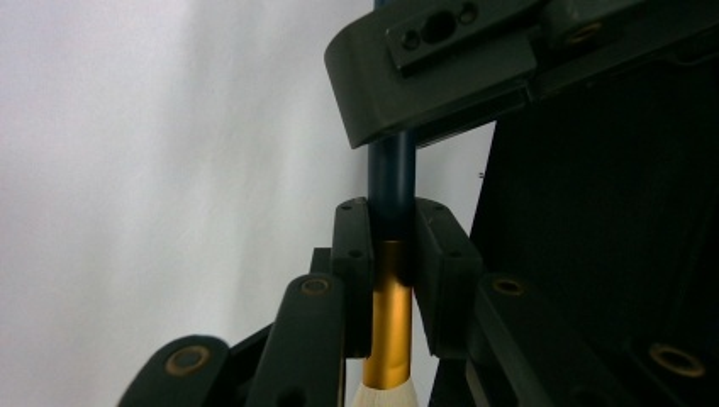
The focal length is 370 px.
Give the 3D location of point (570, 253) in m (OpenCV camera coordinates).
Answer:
(0.120, 0.028, 0.209)

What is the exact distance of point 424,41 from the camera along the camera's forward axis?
0.067m

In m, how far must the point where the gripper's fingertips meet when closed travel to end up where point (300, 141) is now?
0.072

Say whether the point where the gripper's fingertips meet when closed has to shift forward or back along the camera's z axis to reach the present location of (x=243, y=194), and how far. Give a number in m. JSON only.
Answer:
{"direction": "forward", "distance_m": 0.047}

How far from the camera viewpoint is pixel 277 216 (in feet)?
0.542

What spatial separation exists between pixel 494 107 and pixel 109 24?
5.76 inches

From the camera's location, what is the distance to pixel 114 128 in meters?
0.145

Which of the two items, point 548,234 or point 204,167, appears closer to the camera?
point 204,167

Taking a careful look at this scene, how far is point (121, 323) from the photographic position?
0.152 meters

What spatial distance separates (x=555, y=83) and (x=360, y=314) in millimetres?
84

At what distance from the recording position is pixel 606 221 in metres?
0.213

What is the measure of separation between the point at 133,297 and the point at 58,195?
49 mm

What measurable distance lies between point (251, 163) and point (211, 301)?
0.206 feet

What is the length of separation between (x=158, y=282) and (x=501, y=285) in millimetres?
142

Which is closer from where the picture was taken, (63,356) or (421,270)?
(421,270)

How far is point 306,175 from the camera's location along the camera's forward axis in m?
0.167

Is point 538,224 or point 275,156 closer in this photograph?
point 275,156

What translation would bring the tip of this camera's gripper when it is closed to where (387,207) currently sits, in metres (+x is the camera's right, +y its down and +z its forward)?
(-0.003, -0.007, -0.026)

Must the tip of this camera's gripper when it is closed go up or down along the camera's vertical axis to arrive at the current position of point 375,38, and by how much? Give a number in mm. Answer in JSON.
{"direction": "up", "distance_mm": 39}

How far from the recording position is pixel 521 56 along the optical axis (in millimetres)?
76

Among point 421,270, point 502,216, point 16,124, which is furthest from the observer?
point 502,216

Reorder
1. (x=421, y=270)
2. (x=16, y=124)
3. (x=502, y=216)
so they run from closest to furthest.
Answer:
(x=421, y=270) < (x=16, y=124) < (x=502, y=216)

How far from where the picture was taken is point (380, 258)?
0.300 feet

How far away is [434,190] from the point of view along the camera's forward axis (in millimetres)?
185

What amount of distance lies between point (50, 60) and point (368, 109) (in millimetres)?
136

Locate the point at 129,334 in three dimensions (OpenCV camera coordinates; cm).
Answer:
(-9.7, 5.5, 15.3)

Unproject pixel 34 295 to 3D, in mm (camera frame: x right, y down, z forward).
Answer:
(-127, 36, 143)
